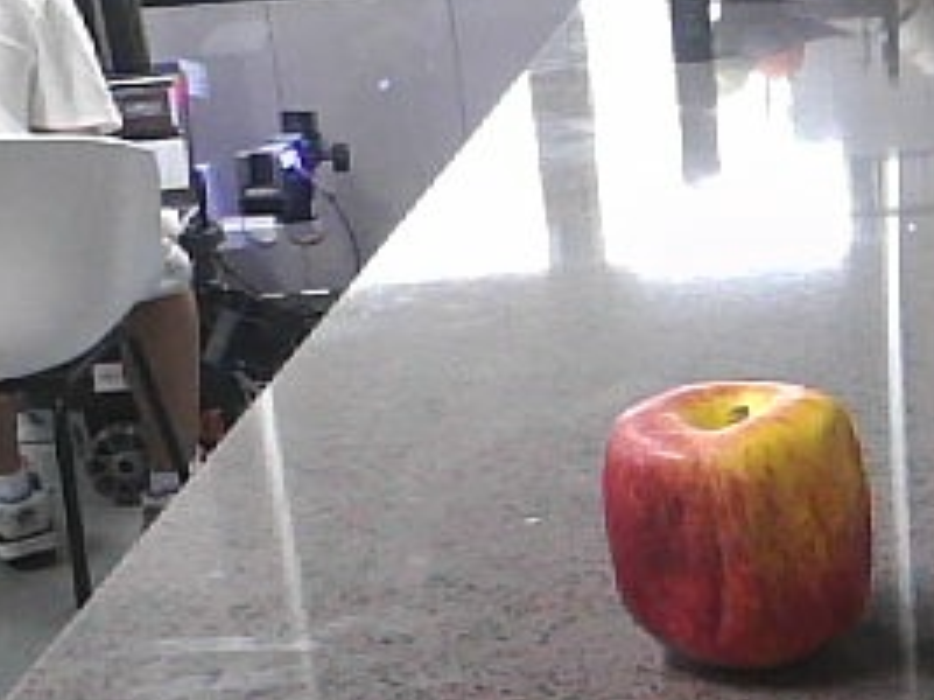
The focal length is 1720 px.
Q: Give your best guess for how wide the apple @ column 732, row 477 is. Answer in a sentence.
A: From the image, the width of the apple @ column 732, row 477 is estimated at 65mm.
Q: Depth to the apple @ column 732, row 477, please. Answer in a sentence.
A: The distance between the lens and the apple @ column 732, row 477 is 411mm.
